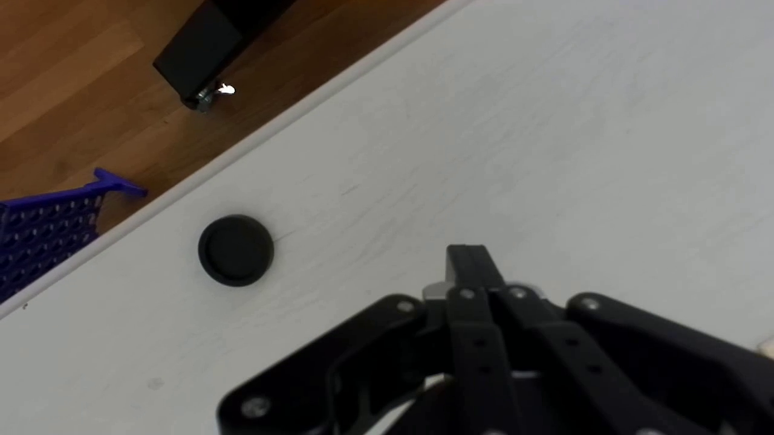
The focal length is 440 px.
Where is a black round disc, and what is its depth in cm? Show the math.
Position in the image: (234, 242)
Endpoints: (198, 250), (273, 250)
Apparent size = 273 − 198 = 75 px
Physical size ≈ 3.2 cm
Depth = focal length × physical size / apparent size = 440 × 3.2 / 75 = 18.8 cm
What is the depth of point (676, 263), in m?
0.19
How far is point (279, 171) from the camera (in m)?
0.19
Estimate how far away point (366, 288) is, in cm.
19.7
